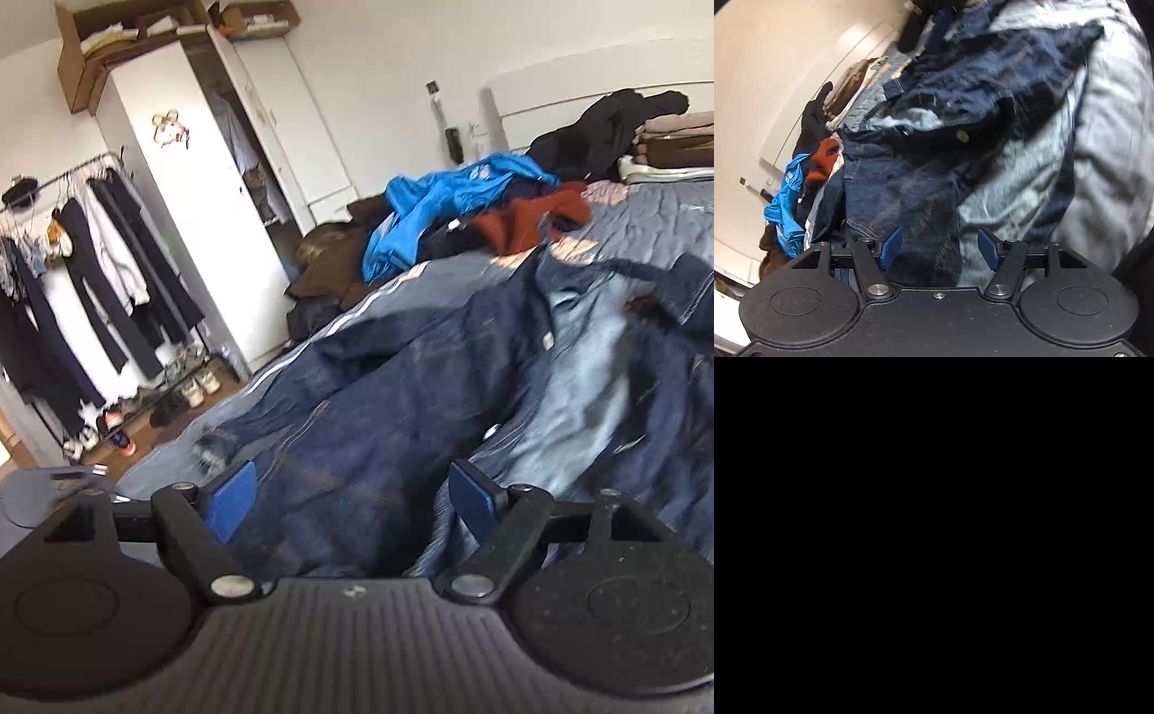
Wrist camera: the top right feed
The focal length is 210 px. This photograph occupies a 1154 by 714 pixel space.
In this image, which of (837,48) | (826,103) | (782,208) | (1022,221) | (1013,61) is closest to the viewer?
(1022,221)

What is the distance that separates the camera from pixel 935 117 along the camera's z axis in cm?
40.2

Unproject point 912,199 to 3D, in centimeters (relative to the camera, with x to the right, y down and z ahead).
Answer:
(-4.0, 2.5, 29.3)

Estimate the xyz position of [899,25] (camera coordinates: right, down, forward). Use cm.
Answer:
(-42.0, -158.9, 161.7)

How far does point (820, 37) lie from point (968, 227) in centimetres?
205.6

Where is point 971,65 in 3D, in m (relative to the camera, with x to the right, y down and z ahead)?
(0.069, -0.257, 0.398)

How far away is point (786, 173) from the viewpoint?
36.76 inches

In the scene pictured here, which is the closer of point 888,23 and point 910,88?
point 910,88

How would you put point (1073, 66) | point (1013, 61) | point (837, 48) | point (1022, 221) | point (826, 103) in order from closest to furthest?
point (1022, 221)
point (1073, 66)
point (1013, 61)
point (826, 103)
point (837, 48)

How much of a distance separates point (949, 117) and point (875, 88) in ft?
2.88

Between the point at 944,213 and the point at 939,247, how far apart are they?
44 millimetres

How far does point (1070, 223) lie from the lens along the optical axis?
0.16 metres

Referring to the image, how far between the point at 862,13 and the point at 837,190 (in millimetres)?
2020

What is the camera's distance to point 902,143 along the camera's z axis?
1.297 feet

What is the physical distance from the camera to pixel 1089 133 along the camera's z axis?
17.9cm

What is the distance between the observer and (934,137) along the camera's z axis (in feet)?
1.04

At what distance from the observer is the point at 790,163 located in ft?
3.12

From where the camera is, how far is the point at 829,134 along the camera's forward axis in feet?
4.12

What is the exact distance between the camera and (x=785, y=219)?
2.511 feet

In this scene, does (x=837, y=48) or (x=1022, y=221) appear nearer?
(x=1022, y=221)

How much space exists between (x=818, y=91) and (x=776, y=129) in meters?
0.49

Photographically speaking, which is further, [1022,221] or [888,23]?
[888,23]

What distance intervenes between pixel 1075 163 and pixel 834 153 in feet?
2.98
